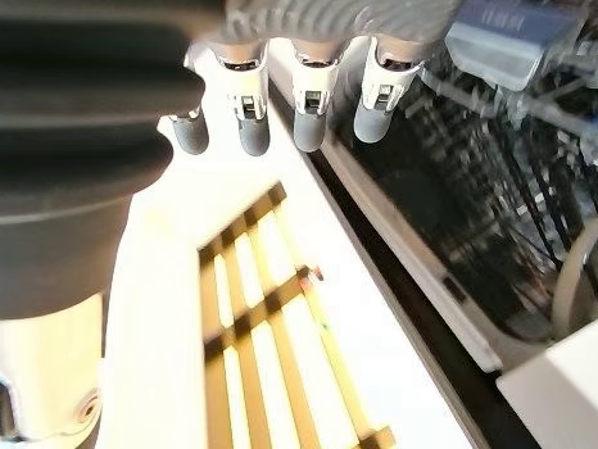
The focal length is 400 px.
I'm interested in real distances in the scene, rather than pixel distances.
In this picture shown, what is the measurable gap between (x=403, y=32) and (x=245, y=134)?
2.58 inches

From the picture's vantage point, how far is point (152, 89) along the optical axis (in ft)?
0.229

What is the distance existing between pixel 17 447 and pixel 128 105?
4.85 inches

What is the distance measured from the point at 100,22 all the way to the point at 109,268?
6.9 centimetres

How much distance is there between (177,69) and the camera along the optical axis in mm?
74

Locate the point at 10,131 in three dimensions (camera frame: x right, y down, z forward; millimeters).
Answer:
(-43, -14, 58)

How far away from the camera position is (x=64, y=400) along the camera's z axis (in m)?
0.117

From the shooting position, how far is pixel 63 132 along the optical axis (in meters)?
0.063

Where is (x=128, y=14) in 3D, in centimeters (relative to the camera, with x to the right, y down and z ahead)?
(-2.5, -3.1, 6.2)

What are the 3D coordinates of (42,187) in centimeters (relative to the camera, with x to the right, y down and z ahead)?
(-4.0, -0.6, 6.1)

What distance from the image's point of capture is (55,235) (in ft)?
0.225

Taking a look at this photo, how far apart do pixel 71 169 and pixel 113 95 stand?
0.014 metres

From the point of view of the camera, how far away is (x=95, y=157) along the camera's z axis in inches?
2.62

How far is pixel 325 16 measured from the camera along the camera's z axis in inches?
4.64

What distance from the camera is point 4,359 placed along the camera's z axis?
0.101m

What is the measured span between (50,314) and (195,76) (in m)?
0.073

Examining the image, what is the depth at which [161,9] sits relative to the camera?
0.211ft

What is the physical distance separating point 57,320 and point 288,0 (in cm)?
9.7
